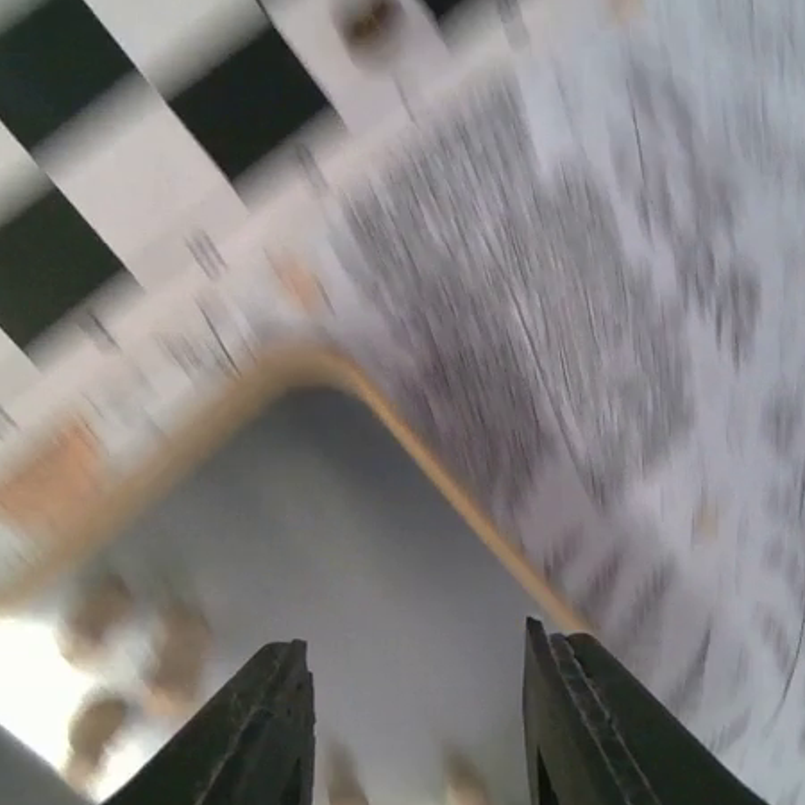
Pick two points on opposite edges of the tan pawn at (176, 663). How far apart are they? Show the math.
Actual size ~ 3.6 cm
Opposite edges: (164, 717), (190, 607)
Size in pixels = sqrt((190 - 164)**2 + (717 - 607)**2) = 113 px
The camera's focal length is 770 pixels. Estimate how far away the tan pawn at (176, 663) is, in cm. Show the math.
Distance from the camera = focal length * actual size / size in pixels = 770 * 3.6 / 113 = 24.5 cm
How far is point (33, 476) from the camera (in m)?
0.215
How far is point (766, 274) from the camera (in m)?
0.246
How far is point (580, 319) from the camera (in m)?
0.237
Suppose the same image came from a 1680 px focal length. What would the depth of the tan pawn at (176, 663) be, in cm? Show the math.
Distance from the camera = focal length * actual size / size in pixels = 1680 * 3.6 / 113 = 53.5 cm
